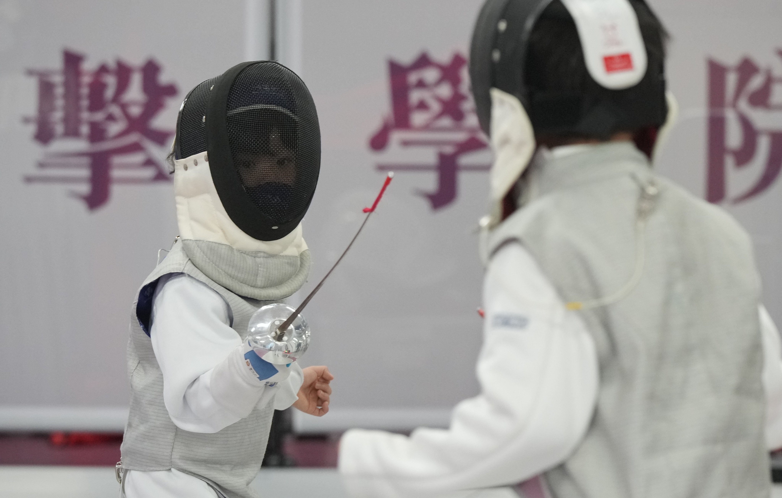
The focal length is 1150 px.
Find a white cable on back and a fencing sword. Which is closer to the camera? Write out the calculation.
White cable on back: at (639, 251), depth ≈ 129.4 cm
Fencing sword: at (348, 248), depth ≈ 158.9 cm
Compare the depths: 129.4 < 158.9
Closer to the camera: white cable on back
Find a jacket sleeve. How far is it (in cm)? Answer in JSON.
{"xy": [205, 359], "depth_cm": 161.8}
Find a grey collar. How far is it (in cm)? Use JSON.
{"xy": [249, 268], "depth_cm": 174.9}
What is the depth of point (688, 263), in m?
1.323
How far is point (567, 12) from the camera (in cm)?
134.6
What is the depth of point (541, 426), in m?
1.256
